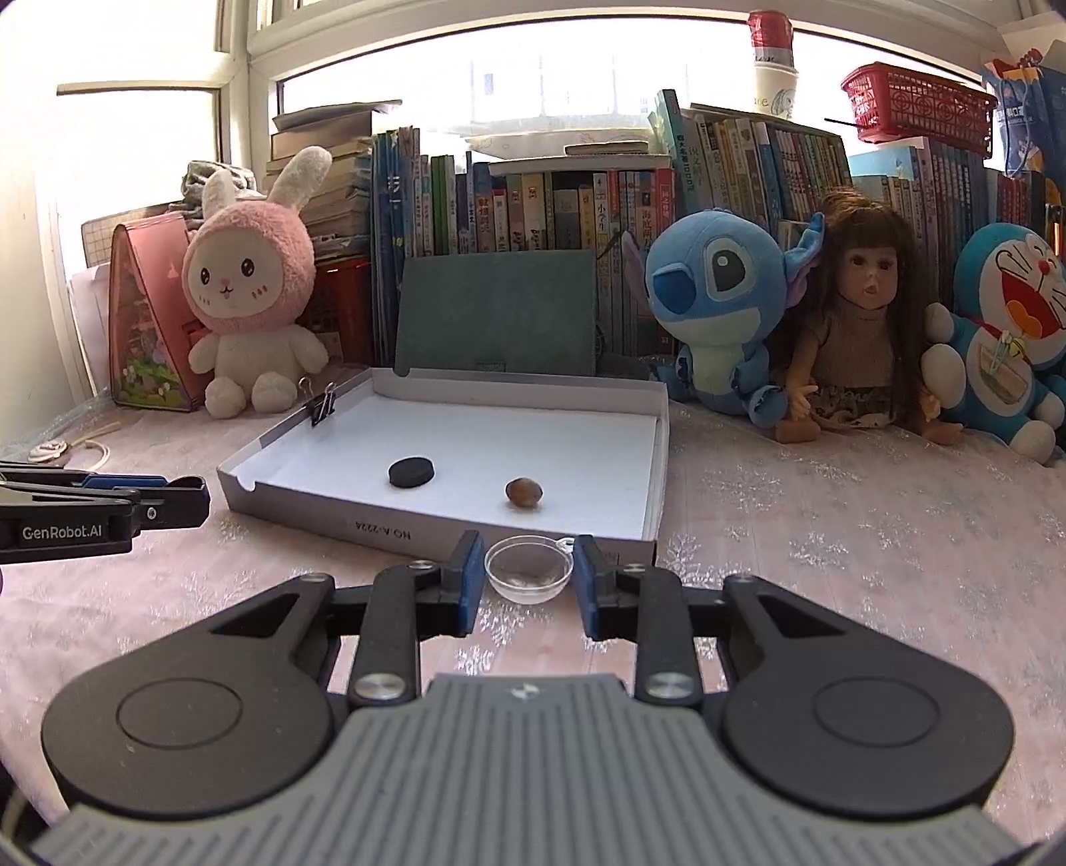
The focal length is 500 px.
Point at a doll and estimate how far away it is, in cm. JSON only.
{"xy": [857, 329], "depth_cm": 38.3}
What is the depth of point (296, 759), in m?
0.040
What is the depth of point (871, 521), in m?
0.277
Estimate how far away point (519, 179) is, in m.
0.518
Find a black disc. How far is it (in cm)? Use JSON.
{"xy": [412, 470], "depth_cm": 35.0}
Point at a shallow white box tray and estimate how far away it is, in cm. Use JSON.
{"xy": [590, 440], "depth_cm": 40.0}
